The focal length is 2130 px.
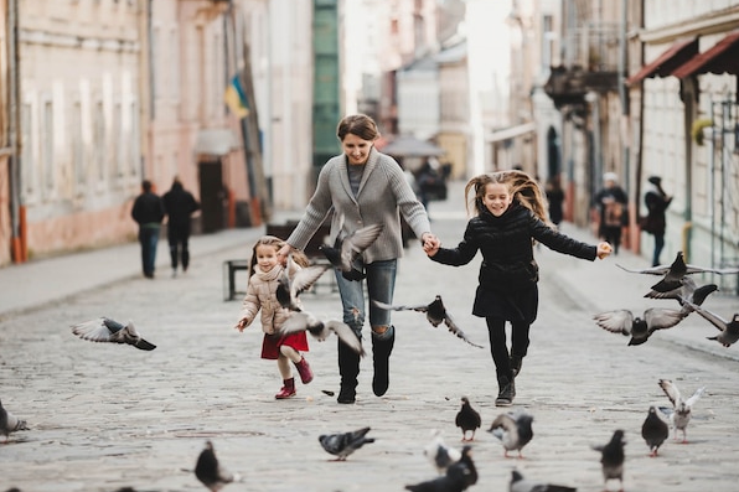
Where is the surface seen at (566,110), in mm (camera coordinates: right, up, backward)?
(5298, 3644, -57312)

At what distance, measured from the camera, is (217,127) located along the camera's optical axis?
58333mm

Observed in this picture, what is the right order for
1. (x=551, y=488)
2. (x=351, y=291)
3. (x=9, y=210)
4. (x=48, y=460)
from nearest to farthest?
(x=551, y=488)
(x=48, y=460)
(x=351, y=291)
(x=9, y=210)

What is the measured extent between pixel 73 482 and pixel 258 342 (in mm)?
9658

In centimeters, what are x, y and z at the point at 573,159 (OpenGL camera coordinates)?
(561, 239, -5850)

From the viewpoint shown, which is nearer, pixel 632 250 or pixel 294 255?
pixel 294 255

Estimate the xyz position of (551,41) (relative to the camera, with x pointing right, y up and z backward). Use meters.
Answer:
(5.90, 6.64, -69.00)

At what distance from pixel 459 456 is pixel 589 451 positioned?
1.63 m

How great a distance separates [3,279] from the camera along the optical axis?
31.8 metres

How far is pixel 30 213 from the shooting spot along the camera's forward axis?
3805 centimetres

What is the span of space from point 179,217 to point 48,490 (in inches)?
947

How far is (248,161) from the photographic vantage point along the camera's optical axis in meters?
59.0

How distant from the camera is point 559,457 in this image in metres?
10.8

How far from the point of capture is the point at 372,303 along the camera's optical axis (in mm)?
12852

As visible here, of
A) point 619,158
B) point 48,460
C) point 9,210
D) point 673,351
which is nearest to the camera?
point 48,460

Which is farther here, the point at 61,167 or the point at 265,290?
the point at 61,167

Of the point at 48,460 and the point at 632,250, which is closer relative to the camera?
the point at 48,460

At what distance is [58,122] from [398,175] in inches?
1150

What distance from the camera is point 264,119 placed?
2748 inches

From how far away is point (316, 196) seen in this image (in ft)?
43.1

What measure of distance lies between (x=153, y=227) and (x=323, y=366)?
52.1 feet

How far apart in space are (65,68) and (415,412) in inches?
1190

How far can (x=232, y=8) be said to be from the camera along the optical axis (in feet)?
190
